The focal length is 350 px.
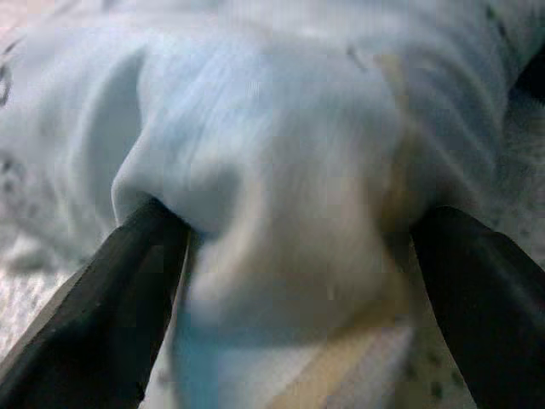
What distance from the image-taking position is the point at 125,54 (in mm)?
84

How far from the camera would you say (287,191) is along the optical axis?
64 mm

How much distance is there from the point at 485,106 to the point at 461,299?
0.063m

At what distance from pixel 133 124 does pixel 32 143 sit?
0.172 feet

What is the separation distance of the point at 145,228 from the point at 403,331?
0.203 ft

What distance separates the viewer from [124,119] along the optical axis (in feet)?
0.290

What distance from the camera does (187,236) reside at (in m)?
0.088

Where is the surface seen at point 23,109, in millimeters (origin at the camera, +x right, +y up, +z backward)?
(-81, 30, -114)

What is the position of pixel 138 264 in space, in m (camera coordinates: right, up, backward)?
(-0.026, -0.013, -0.069)

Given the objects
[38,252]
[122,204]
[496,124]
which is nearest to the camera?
[122,204]

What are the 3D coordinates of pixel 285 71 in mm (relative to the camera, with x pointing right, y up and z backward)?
(3, 26, -70)

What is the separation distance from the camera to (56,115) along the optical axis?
0.104 m

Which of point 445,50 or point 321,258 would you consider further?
point 445,50

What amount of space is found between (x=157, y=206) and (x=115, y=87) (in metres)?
0.032

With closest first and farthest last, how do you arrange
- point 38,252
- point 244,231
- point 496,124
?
1. point 244,231
2. point 496,124
3. point 38,252

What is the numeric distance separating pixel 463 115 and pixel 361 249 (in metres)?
0.056

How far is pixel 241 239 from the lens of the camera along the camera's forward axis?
0.068 metres

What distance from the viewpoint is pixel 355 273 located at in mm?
69

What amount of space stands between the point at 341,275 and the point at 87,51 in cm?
9.3

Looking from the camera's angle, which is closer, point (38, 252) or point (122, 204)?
point (122, 204)

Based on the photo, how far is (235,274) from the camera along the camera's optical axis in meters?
0.071

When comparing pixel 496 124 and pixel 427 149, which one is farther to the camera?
pixel 496 124

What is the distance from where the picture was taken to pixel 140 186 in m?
0.079
